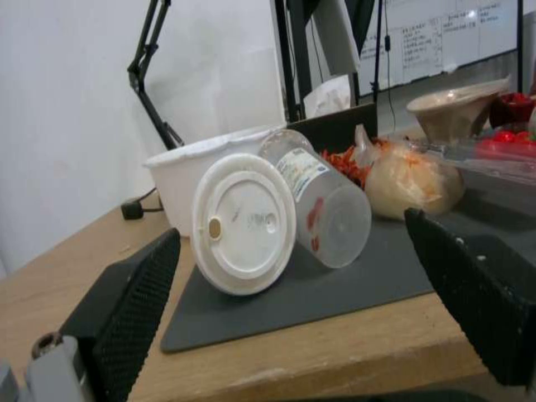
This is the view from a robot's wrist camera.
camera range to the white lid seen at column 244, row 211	8.5 inches
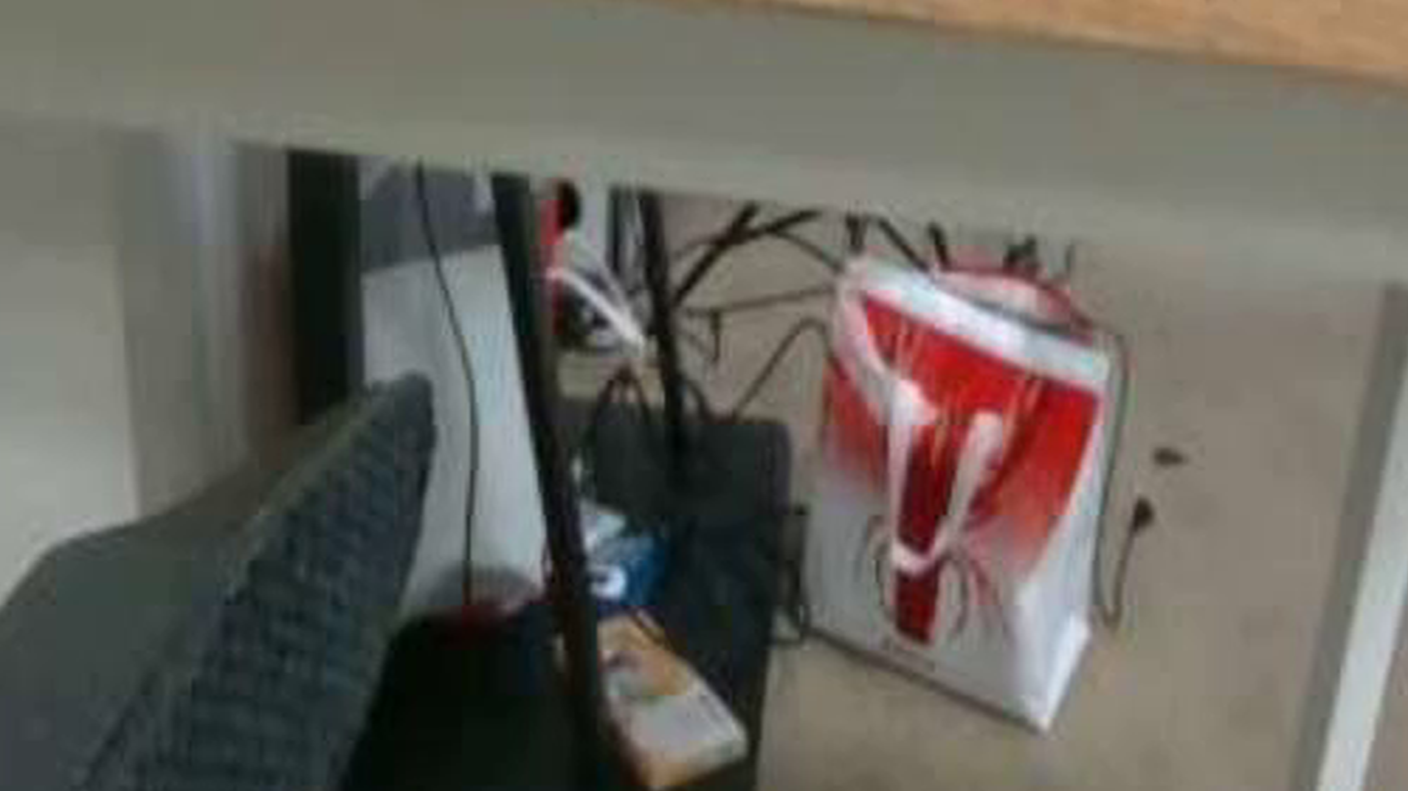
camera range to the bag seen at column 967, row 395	54.6 inches
